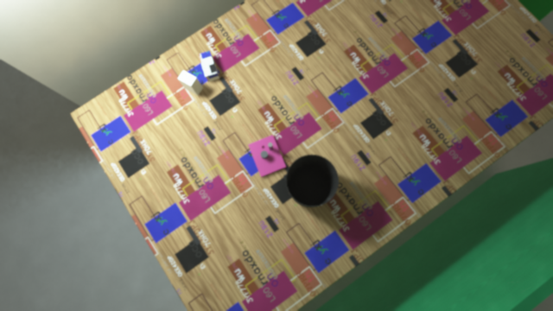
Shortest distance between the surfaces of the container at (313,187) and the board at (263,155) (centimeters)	2 cm
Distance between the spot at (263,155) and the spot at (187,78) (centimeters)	27 cm
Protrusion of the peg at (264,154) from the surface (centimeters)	2 cm
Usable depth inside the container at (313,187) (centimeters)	10 cm
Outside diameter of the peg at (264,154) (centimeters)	2 cm
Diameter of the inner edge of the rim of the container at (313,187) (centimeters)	12 cm
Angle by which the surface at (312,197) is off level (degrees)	0°
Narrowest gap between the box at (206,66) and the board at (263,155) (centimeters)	21 cm
